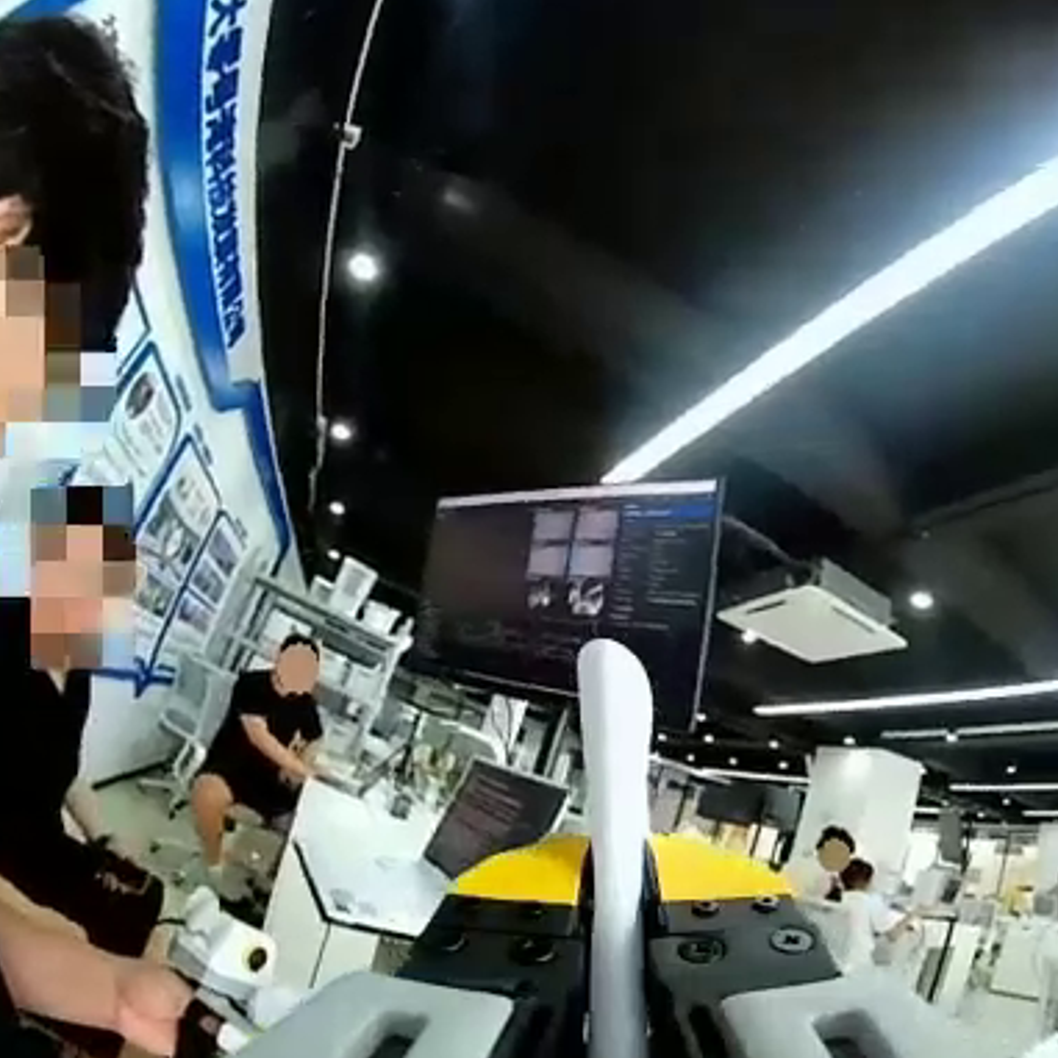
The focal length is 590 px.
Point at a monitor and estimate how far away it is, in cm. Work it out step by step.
Location: (537, 573)
Endpoints: (555, 693), (580, 489)
Size in the image = sqrt((580 - 555)^2 + (693 - 489)^2) = 206 px
Actual size ≈ 33.2 cm
Distance = focal length * actual size / size in the image = 590 * 33.2 / 206 = 95.1 cm
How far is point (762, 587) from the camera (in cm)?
347.0
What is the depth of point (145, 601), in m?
2.351
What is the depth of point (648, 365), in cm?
261.6
